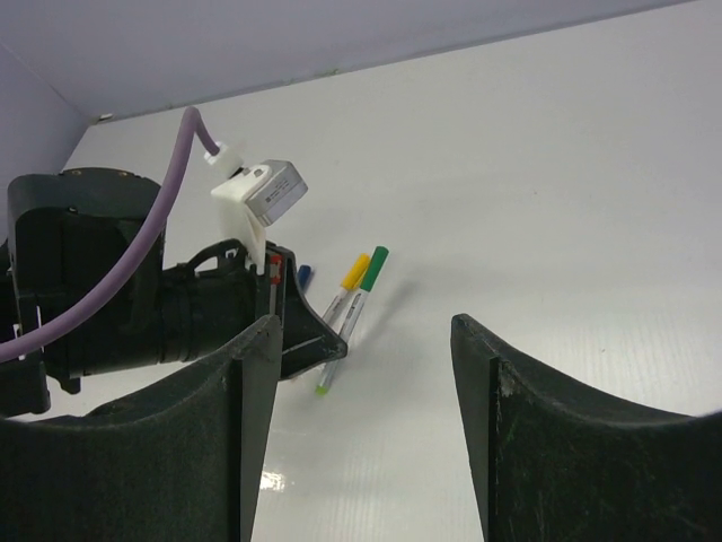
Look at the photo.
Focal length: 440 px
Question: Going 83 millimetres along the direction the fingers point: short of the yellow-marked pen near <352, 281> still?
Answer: Yes

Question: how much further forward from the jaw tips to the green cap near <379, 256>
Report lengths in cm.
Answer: 21 centimetres

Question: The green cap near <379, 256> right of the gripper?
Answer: Yes

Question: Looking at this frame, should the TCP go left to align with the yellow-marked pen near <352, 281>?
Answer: Yes

